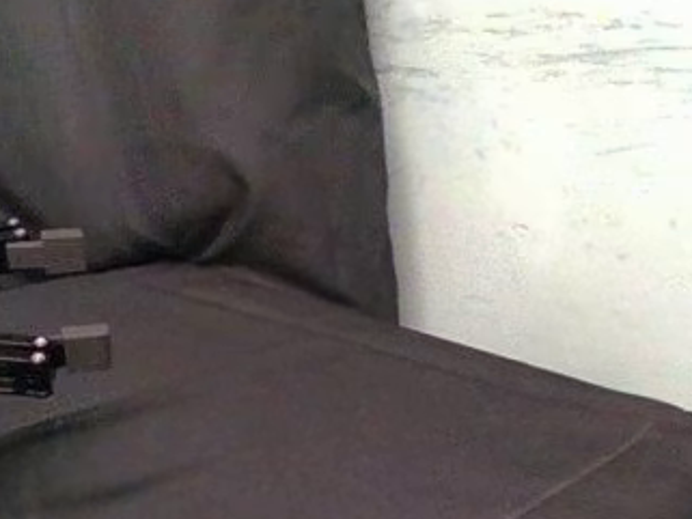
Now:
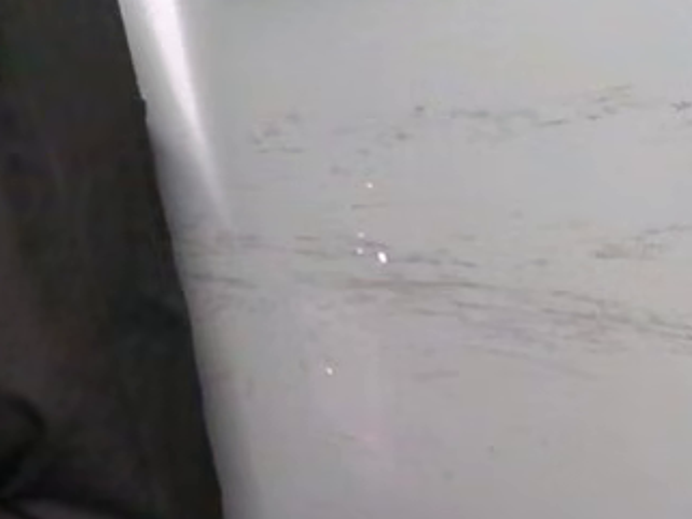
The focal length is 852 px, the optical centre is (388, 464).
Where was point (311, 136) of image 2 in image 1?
out of view
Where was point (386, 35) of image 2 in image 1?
out of view
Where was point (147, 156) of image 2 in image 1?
out of view
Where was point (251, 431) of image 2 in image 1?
[419, 229]
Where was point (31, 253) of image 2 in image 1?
[245, 11]
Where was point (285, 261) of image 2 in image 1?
[473, 43]
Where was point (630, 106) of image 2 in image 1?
out of view
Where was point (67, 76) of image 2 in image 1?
out of view
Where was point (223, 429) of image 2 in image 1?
[390, 229]
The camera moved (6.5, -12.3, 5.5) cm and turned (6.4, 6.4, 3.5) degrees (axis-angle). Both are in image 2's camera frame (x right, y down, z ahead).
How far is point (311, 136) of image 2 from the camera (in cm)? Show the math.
In image 1: out of view, so can't triangulate
Depth by eye ≈ 73.6 cm
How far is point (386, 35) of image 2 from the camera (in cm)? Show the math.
In image 1: out of view, so can't triangulate
Depth by eye ≈ 64.6 cm
